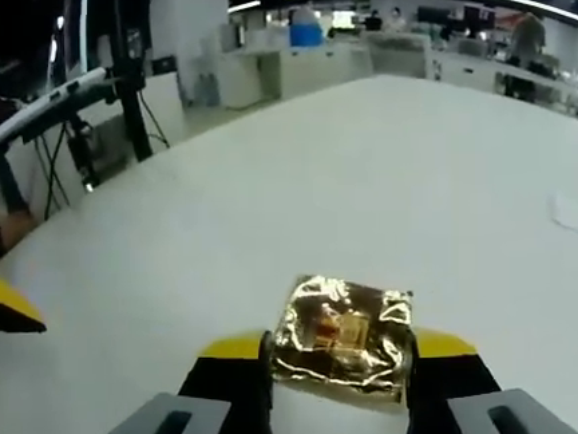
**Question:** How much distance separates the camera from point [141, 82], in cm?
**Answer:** About 41.3 cm

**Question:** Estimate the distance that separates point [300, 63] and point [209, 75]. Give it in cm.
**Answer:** About 174.5 cm

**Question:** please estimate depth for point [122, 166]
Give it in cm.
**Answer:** About 179.6 cm

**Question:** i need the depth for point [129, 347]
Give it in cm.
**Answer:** About 12.9 cm

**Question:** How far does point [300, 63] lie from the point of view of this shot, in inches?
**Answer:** About 91.6 in

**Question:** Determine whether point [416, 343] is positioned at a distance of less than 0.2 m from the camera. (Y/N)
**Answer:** Y

